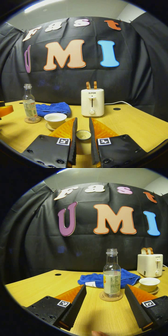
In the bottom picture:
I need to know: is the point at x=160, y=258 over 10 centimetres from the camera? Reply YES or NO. YES
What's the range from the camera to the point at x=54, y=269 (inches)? Roughly 27 inches from the viewpoint.
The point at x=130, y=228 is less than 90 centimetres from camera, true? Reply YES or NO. YES
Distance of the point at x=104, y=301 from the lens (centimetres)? It's 20 centimetres away.
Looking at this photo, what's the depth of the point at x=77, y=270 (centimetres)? 64 centimetres, roughly.
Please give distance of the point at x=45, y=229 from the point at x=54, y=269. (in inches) About 18 inches.
